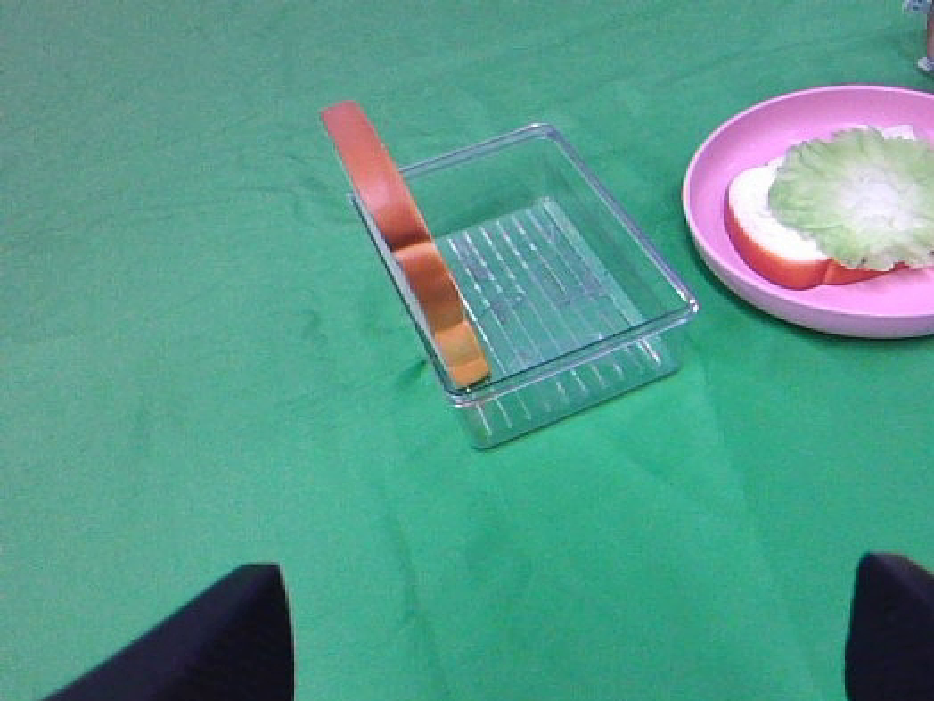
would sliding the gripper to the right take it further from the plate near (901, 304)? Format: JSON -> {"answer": false}
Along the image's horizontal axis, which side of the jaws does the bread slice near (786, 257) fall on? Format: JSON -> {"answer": "right"}
